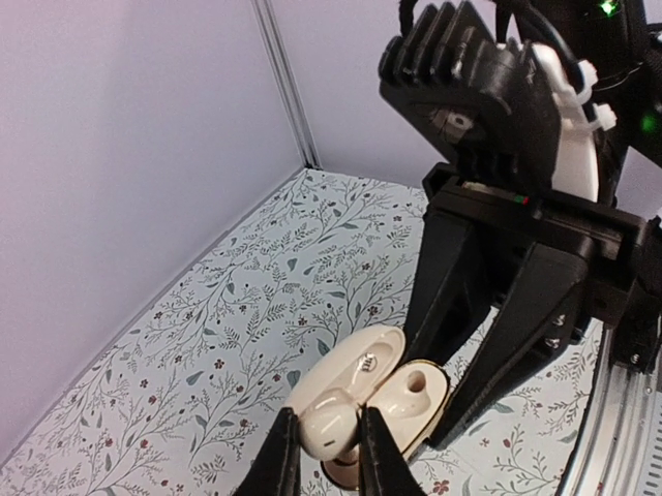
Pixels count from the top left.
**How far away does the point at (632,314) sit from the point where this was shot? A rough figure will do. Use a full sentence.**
In this image, the depth of the point at (632,314) is roughly 34 cm.

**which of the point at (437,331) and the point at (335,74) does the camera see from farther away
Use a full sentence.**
Between the point at (437,331) and the point at (335,74), the greater distance from the camera belongs to the point at (335,74).

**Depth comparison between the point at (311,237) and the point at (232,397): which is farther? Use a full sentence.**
Comparing the point at (232,397) and the point at (311,237), the more distant object is the point at (311,237).

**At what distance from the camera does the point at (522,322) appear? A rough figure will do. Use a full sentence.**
From the lens, the point at (522,322) is about 10 cm away.

